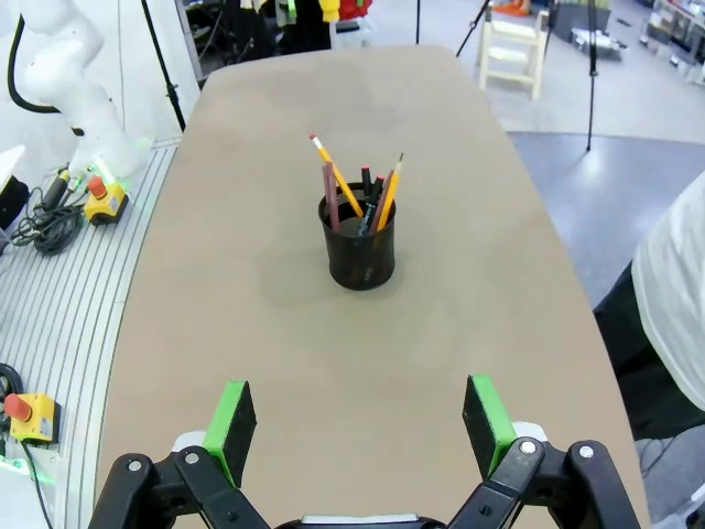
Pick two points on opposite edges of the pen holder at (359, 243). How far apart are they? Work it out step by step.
Real size ≈ 7.3 cm
Edges: (325, 239), (392, 239)
Size in pixels = 392 − 325 = 67 px
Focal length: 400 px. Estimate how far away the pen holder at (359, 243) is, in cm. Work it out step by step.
Depth = focal length × real size / size in pixels = 400 × 7.3 / 67 = 43.6 cm
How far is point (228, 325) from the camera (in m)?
0.46
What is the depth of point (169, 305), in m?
0.48
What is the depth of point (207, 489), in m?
0.08
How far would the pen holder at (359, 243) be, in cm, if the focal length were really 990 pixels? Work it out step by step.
Depth = focal length × real size / size in pixels = 990 × 7.3 / 67 = 107.9 cm
